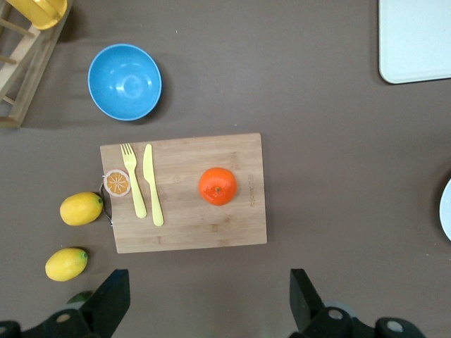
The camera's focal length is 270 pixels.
> Right or left — which way should the gripper go to back away from the wooden cutting board @ (196, 224)?
right
> Is the gripper misaligned with the orange @ (216, 182) by more than 34mm? Return a boolean.
false
